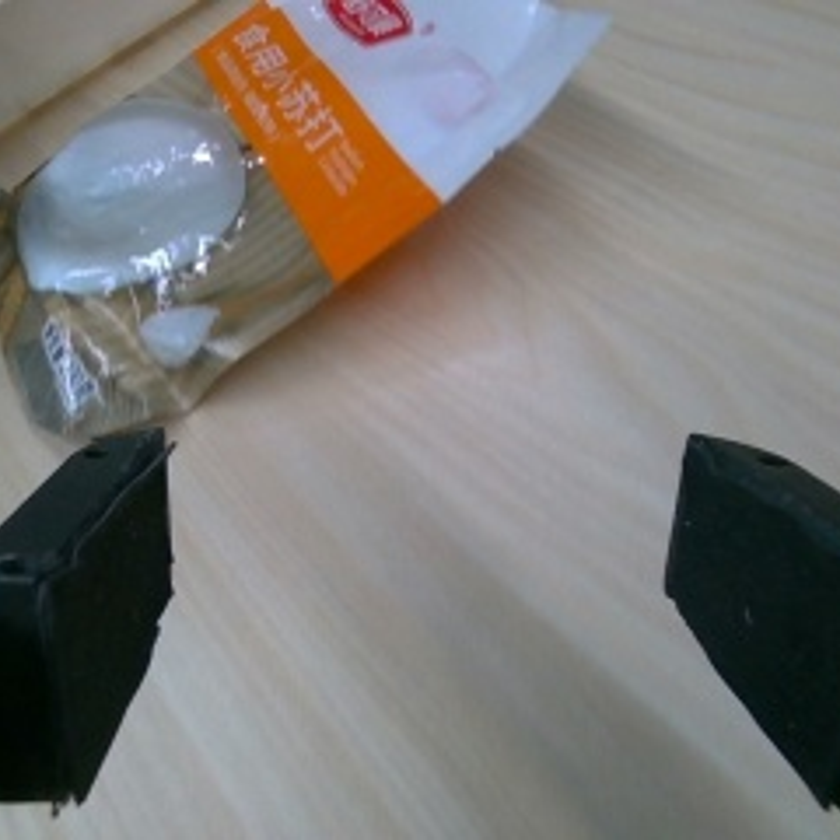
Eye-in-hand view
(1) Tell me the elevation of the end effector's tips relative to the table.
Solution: 81 millimeters
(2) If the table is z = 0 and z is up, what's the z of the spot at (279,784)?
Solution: 0 millimeters
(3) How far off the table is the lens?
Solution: 179 millimeters
